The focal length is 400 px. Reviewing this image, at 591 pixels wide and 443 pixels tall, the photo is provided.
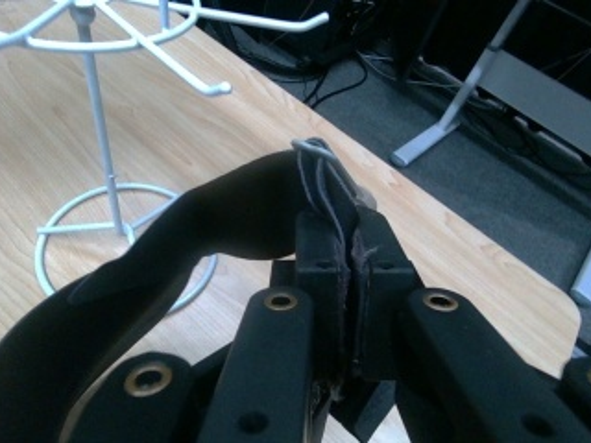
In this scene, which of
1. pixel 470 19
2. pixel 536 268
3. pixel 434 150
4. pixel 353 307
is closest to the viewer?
pixel 353 307

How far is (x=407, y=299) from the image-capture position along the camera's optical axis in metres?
0.074

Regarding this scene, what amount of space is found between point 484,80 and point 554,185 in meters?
0.552

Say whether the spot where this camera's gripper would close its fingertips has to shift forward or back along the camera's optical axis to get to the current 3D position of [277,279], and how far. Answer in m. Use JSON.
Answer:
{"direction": "back", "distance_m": 0.020}

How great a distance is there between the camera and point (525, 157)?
172.1cm

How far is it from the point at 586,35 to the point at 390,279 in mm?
1781

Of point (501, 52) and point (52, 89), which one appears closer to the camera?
point (52, 89)

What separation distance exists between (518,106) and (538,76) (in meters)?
0.119

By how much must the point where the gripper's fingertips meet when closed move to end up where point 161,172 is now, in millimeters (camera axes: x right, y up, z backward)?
(-138, 56, -274)

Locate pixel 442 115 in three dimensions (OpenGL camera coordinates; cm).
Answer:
(65.7, 47.5, -178.8)

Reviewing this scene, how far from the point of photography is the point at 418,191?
1.522 ft

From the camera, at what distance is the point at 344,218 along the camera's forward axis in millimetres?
105

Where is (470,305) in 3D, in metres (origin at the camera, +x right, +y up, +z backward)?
(0.031, -0.015, -0.072)

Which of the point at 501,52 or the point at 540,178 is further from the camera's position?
the point at 540,178

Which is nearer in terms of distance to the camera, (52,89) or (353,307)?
(353,307)

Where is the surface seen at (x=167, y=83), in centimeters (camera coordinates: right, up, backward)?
(-15.2, 16.3, -47.4)

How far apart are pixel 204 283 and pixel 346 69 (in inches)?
67.85

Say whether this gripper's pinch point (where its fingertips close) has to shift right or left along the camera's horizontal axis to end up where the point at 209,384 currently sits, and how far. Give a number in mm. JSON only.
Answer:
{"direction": "left", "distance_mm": 23}

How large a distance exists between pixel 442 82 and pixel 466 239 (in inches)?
68.15

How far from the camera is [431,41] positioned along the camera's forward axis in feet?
6.183

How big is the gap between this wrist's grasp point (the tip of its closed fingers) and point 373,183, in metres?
0.354

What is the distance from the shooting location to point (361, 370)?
3.33 inches

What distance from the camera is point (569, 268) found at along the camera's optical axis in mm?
1336

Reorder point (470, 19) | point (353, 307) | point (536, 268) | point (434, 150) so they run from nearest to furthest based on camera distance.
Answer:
point (353, 307) → point (536, 268) → point (434, 150) → point (470, 19)

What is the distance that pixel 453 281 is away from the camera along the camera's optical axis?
0.391 m

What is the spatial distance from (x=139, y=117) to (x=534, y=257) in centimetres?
134.1

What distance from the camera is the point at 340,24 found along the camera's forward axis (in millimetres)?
1647
